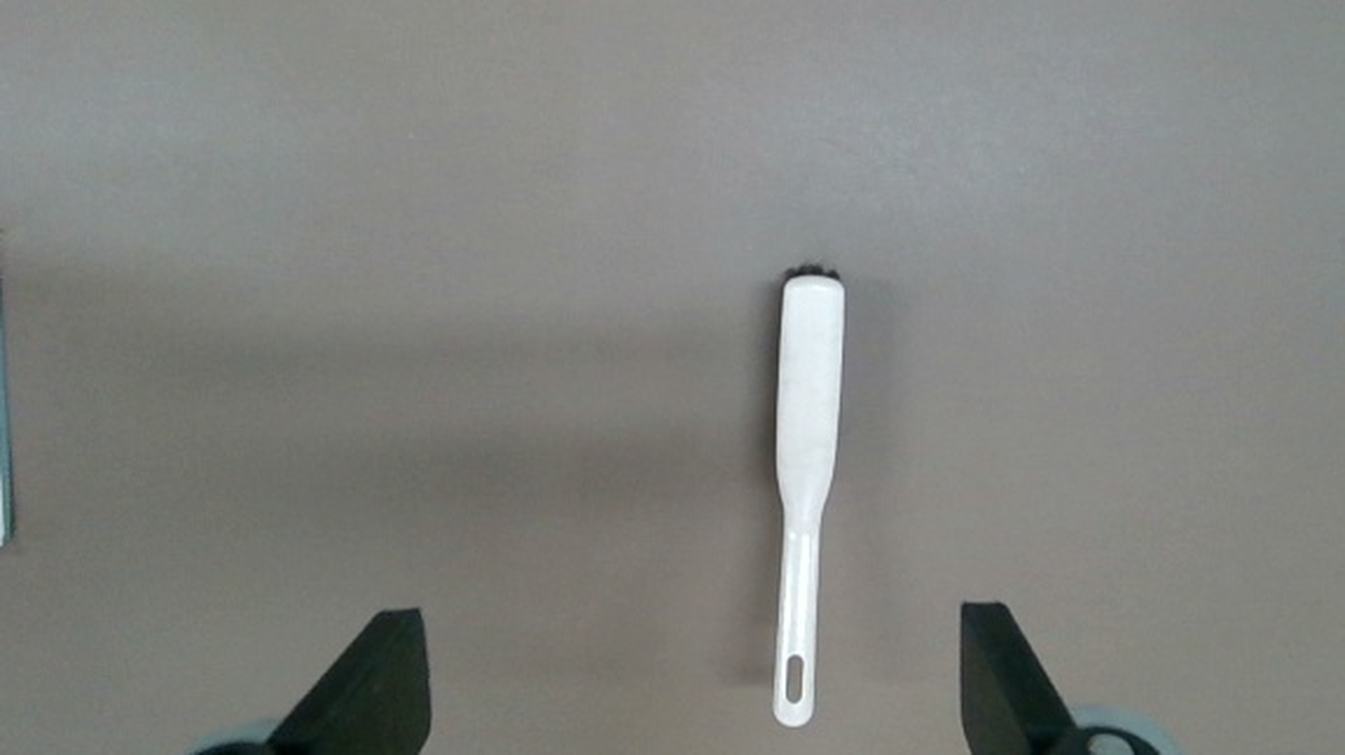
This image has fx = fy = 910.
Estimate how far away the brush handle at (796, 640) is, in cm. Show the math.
Actual size ≈ 11.7 cm
Edge pixels: (792, 725), (803, 529)
Size in the image = √((803 − 792)² + (725 − 529)²) = 196 px
Distance from the camera = focal length × actual size / size in the image = 910 × 11.7 / 196 = 54.3 cm
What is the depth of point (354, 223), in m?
0.607
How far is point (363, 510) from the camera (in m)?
0.625
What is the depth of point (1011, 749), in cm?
12.3
